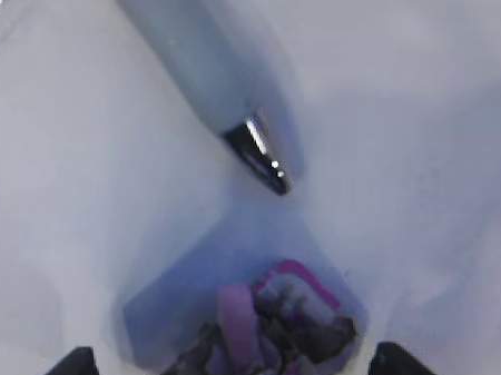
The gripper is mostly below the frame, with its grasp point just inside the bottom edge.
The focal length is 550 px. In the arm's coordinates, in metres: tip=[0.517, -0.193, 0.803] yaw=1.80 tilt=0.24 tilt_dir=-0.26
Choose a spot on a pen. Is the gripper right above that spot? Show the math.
Pen: pixel (212, 75)
Spot straight below the gripper: (229, 360)
Error right in the picture ~ -0.004 m
Error up in the picture ~ 0.062 m
Picture right, in the arm's axes = (cos(yaw), sin(yaw)) = (cos(1.80), sin(1.80)) = (-0.227, 0.974)
Picture up, in the arm's axes = (-sin(yaw), cos(yaw)) = (-0.974, -0.227)
Move = error right * picture right + error up * picture up = -0.004 * (-0.227, 0.974) + 0.062 * (-0.974, -0.227) = (-0.059, -0.018) m
New position = tip + move = (0.517, -0.193) + (-0.059, -0.018) = (0.458, -0.211) m
Distance to move = sqrt((-0.059)**2 + (-0.018)**2) = 0.062 m
Lined up (within 0.02 m)? 0.062 >= 0.02, so no
